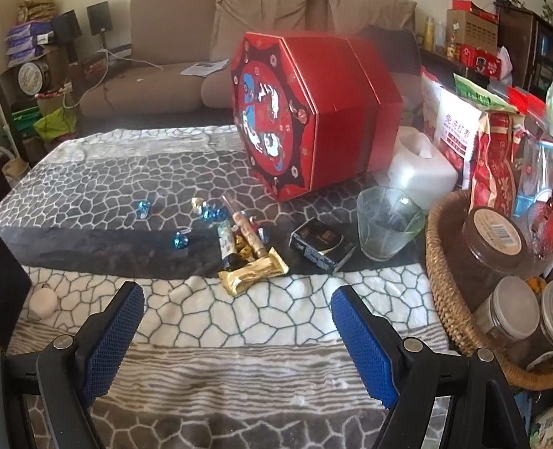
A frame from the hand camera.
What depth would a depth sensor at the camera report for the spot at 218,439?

20.1 cm

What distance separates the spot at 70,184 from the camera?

47.8 cm

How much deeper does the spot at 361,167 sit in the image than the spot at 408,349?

31.0 cm

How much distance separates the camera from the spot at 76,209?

42.2 cm

